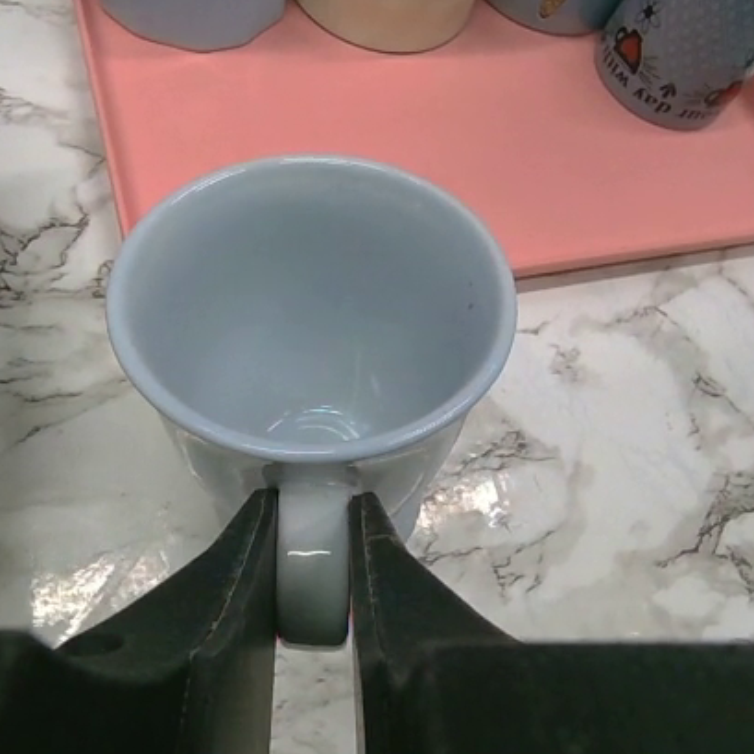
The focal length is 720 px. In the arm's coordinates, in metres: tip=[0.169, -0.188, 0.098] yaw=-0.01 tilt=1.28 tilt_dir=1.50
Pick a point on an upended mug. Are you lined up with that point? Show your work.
Upended mug: pixel (181, 8)
Spot straight below the gripper: (316, 512)
Error right in the picture: about -0.046 m
Error up in the picture: about 0.215 m
Picture right, in the arm's axes = (cos(yaw), sin(yaw)) = (cos(-0.01), sin(-0.01)) = (1.000, -0.010)
Picture up, in the arm's axes = (-sin(yaw), cos(yaw)) = (0.010, 1.000)
Move = error right * picture right + error up * picture up = -0.046 * (1.000, -0.010) + 0.215 * (0.010, 1.000) = (-0.044, 0.215) m
Goal = tip + move = (0.169, -0.188) + (-0.044, 0.215) = (0.125, 0.027) m
Distance to move = sqrt((-0.044)^2 + 0.215^2) = 0.219 m
Lined up (within 0.02 m)? 0.219 >= 0.02, so no
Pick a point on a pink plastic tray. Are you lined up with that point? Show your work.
Pink plastic tray: pixel (504, 117)
Spot straight below the gripper: (316, 512)
Error right in the picture: about 0.094 m
Error up in the picture: about 0.206 m
Picture right, in the arm's axes = (cos(yaw), sin(yaw)) = (cos(-0.01), sin(-0.01)) = (1.000, -0.010)
Picture up, in the arm's axes = (-sin(yaw), cos(yaw)) = (0.010, 1.000)
Move = error right * picture right + error up * picture up = 0.094 * (1.000, -0.010) + 0.206 * (0.010, 1.000) = (0.096, 0.205) m
Goal = tip + move = (0.169, -0.188) + (0.096, 0.205) = (0.265, 0.017) m
Distance to move = sqrt(0.096^2 + 0.205^2) = 0.226 m
Lined up (within 0.02 m)? 0.226 >= 0.02, so no
